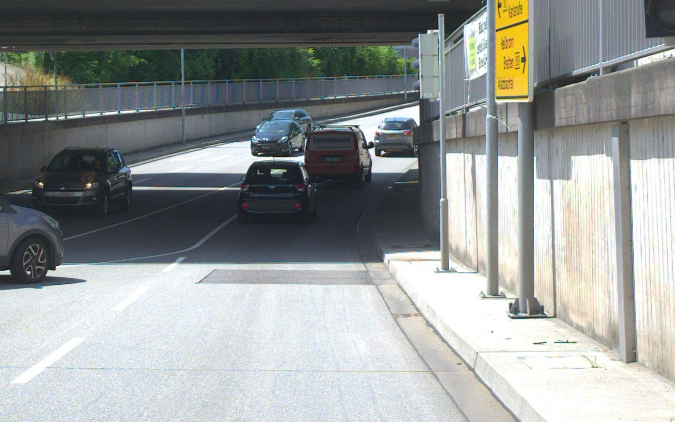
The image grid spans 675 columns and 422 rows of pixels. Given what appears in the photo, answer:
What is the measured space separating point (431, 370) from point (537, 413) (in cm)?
293

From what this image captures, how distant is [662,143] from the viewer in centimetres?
1033

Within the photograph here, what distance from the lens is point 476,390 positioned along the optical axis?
11.2 meters

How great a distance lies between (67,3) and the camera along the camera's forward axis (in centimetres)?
3278

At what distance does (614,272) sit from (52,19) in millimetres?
28735

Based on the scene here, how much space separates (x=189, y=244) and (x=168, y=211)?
32.9 ft

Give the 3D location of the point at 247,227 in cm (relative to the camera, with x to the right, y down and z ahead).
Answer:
(-202, 37, 3412)

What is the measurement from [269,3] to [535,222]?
19.8m

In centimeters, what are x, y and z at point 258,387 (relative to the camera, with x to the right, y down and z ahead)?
(-59, 131, 1127)

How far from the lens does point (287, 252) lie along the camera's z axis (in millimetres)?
27049

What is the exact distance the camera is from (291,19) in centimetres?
3995

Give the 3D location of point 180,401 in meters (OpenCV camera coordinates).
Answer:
(-1.10, 1.32, 10.50)

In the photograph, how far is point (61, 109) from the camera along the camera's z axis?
5588cm

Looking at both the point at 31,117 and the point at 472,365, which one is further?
the point at 31,117

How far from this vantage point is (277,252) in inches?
1066

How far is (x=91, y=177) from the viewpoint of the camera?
37.1 meters

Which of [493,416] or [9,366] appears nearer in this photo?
[493,416]

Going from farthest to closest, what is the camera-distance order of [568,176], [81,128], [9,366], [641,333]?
[81,128] → [568,176] → [9,366] → [641,333]

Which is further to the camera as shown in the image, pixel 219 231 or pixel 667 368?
pixel 219 231

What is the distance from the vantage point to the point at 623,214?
11.7 metres

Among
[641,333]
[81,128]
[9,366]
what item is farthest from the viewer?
[81,128]

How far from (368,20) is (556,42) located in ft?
83.1

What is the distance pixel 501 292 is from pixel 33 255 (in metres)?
6.92
